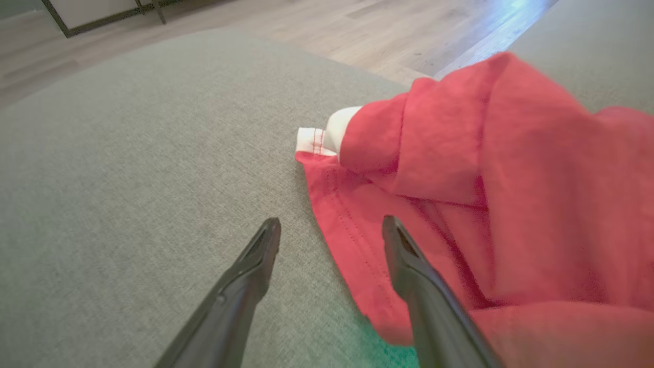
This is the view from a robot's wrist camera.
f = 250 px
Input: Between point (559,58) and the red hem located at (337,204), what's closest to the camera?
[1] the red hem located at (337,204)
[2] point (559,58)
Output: 1
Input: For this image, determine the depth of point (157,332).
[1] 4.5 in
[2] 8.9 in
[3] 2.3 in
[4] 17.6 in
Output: 1
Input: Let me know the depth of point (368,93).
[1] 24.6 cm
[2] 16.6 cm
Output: 1
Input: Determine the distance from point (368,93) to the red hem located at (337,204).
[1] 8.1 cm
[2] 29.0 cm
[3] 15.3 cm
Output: 3
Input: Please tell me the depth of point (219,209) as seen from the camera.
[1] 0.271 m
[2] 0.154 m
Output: 2
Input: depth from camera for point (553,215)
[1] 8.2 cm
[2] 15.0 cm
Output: 1
